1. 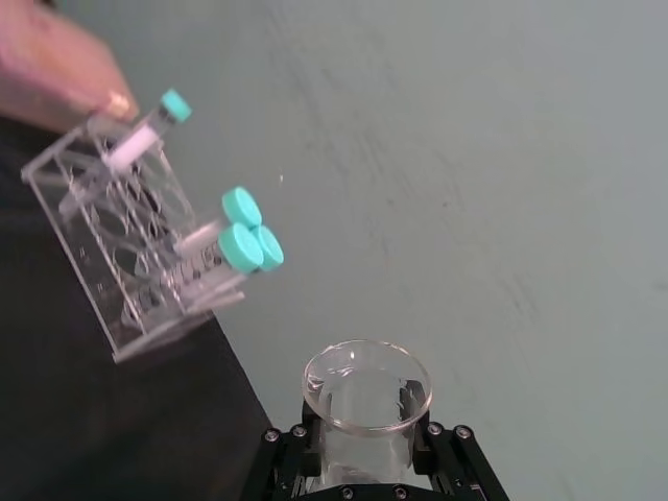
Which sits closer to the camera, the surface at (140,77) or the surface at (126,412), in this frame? the surface at (126,412)
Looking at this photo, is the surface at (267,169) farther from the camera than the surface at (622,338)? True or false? true
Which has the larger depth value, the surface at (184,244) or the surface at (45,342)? the surface at (184,244)
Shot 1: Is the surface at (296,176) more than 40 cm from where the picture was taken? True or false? true
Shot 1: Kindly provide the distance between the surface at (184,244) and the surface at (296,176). 39.8 cm
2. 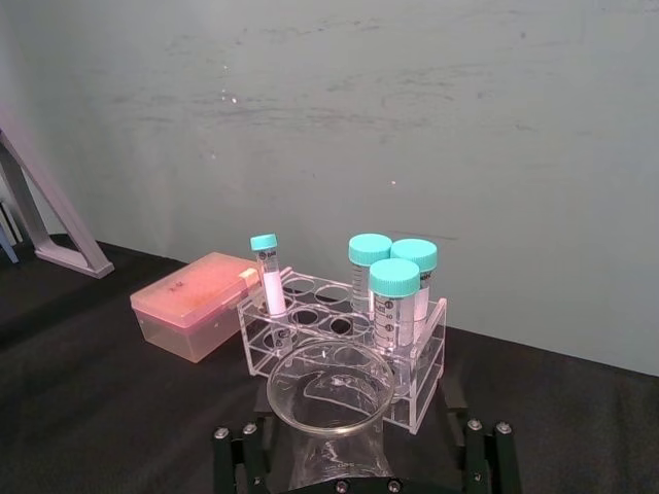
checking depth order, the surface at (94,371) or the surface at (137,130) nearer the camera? the surface at (94,371)
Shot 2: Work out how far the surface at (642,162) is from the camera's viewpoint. 51.1 cm
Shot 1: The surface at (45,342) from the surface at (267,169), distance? 49.8 cm
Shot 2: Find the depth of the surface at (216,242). 97.5 cm
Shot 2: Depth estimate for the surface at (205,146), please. 86.1 cm
